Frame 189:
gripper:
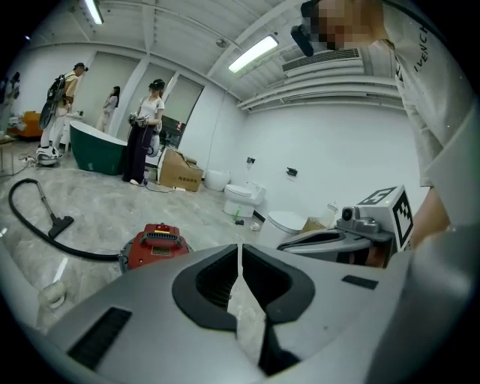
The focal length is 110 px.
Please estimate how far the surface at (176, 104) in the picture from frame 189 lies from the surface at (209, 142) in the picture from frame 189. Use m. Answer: 1.39 m
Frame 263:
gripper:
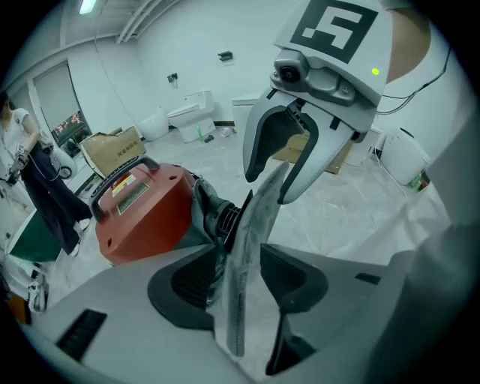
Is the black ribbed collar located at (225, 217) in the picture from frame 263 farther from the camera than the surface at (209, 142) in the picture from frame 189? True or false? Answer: false
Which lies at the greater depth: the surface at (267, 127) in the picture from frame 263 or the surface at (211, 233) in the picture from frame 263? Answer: the surface at (211, 233) in the picture from frame 263
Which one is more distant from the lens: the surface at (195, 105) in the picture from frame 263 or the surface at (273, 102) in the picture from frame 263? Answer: the surface at (195, 105) in the picture from frame 263
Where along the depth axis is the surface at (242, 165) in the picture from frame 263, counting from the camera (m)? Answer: 0.93 m
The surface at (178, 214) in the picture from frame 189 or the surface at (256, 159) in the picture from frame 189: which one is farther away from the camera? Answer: the surface at (256, 159) in the picture from frame 189
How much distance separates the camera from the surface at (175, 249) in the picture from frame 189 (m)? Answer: 0.35 m
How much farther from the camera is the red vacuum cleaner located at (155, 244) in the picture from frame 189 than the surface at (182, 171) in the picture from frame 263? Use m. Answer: 0.13 m
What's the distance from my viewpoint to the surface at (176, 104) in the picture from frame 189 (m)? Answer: 2.34 m
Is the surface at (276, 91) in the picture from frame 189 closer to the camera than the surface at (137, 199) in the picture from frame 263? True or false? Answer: false
